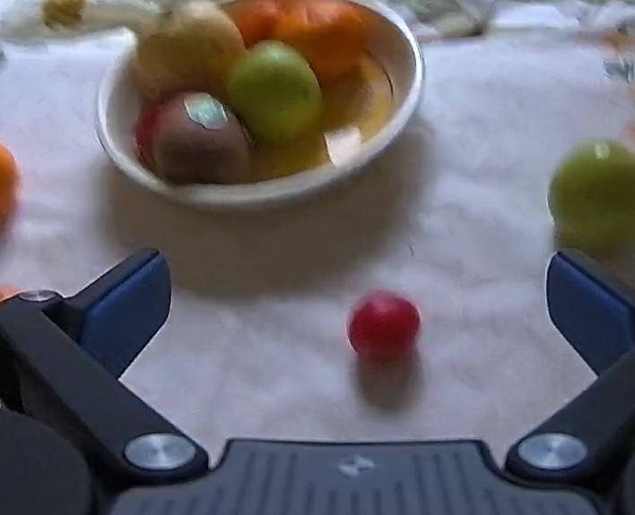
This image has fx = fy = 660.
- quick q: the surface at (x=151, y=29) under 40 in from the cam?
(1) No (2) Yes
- 2
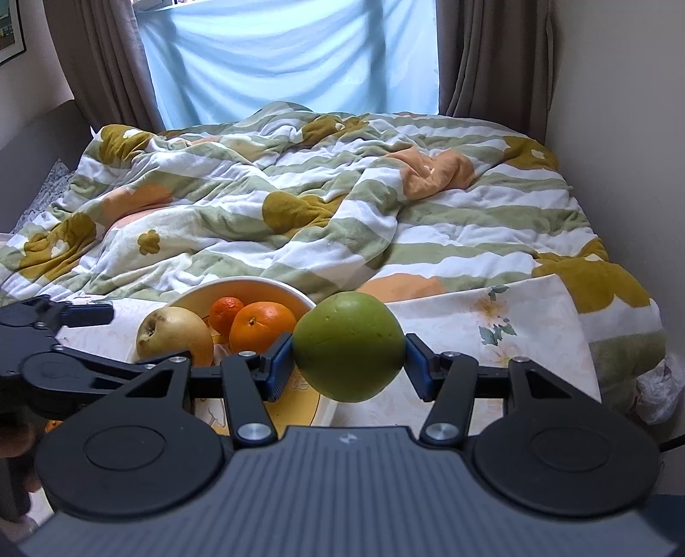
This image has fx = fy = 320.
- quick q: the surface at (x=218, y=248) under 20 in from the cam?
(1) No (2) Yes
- 1
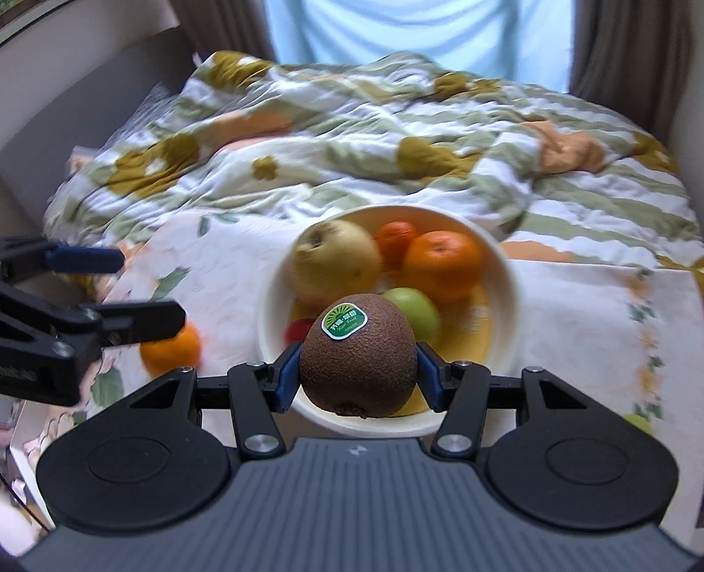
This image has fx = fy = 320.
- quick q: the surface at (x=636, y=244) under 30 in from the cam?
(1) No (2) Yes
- 2
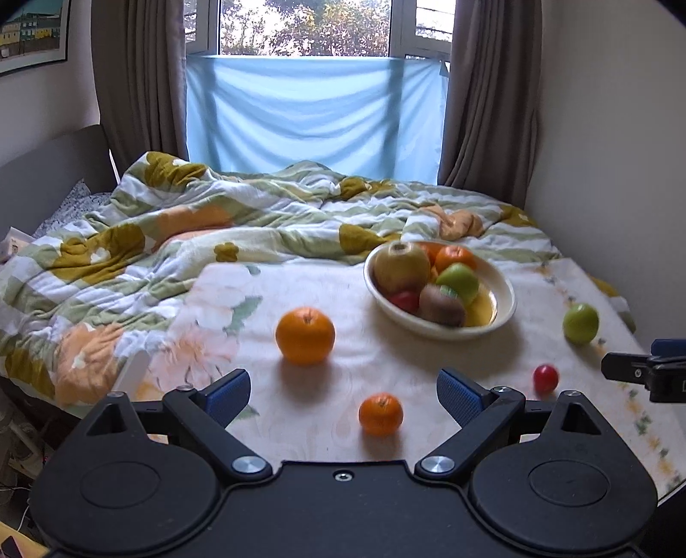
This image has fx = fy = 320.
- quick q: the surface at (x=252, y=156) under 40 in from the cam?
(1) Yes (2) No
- 2
